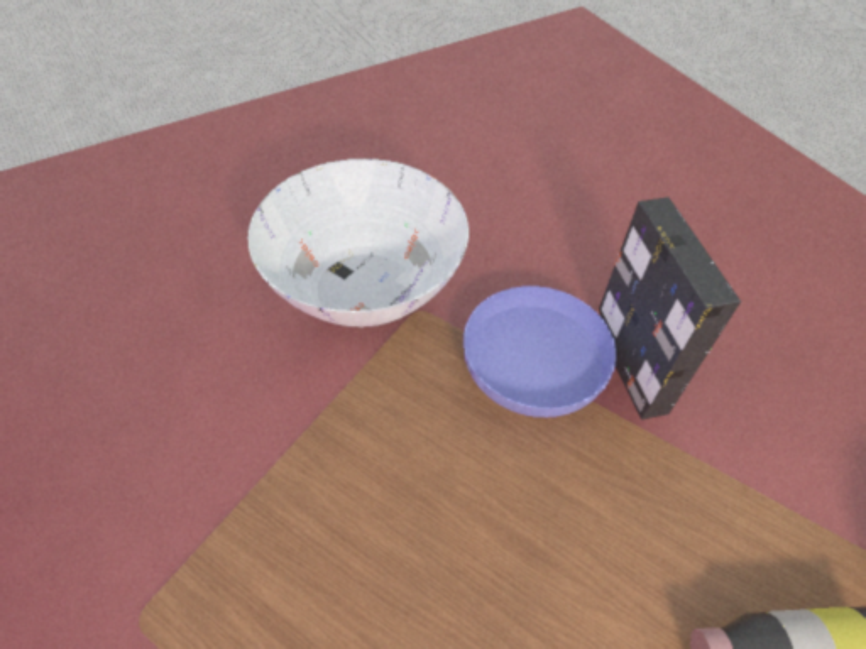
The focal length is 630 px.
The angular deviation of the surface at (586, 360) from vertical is 90 degrees.
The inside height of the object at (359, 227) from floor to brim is 3 inches.
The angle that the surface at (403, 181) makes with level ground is 68 degrees.
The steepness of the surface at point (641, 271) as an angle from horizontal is 90 degrees.
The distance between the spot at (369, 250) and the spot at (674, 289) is 11 inches.
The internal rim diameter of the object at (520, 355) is 5 inches.
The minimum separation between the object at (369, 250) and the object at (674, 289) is 5 inches.
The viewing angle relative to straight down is 38 degrees.
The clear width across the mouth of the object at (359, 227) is 7 inches.
